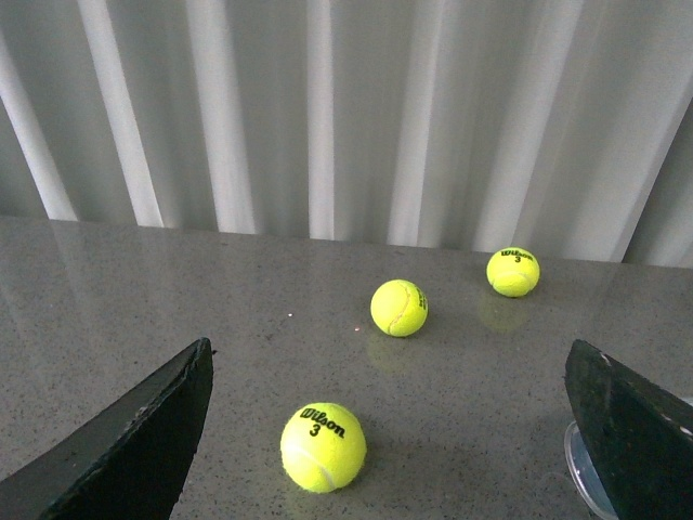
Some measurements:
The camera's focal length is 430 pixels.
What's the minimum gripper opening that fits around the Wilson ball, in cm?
6.7 centimeters

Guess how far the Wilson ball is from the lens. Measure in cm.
32.7 centimeters

